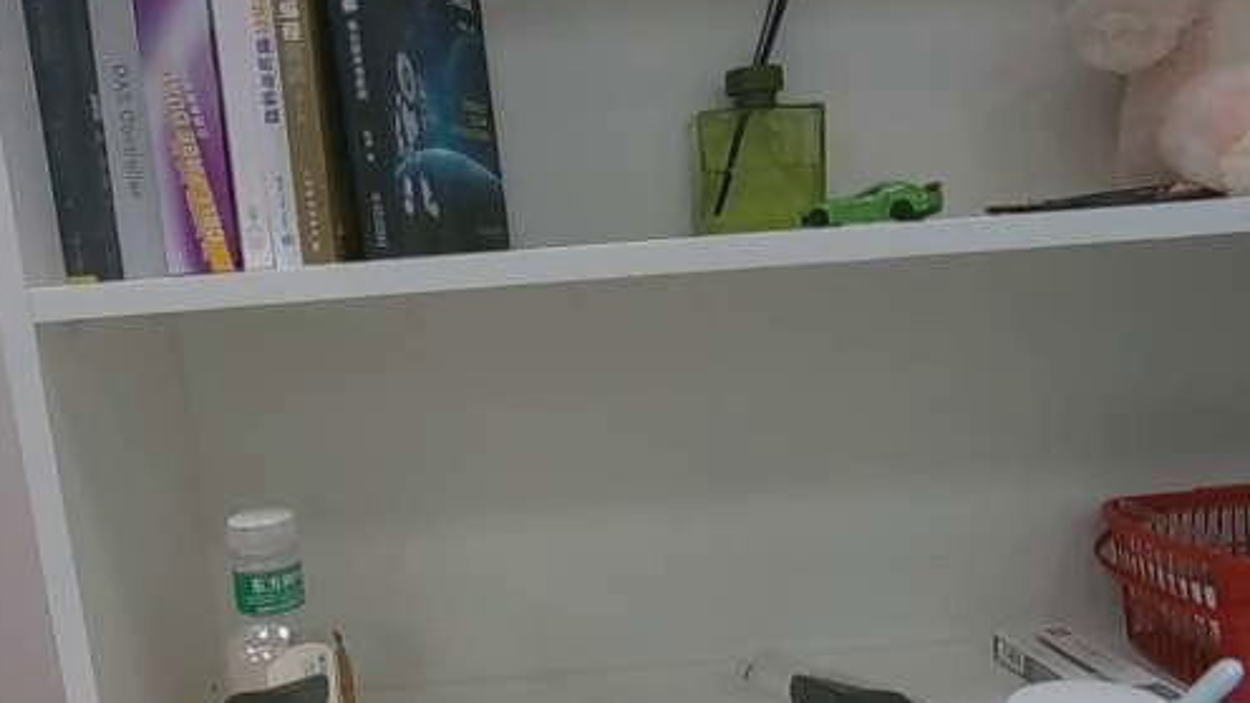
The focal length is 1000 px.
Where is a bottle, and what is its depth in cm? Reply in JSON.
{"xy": [762, 149], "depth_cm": 70.2}
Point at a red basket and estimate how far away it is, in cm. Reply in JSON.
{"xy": [1203, 603], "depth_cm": 67.4}
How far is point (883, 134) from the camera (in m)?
0.74
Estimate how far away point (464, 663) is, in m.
0.82
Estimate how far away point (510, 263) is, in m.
0.52
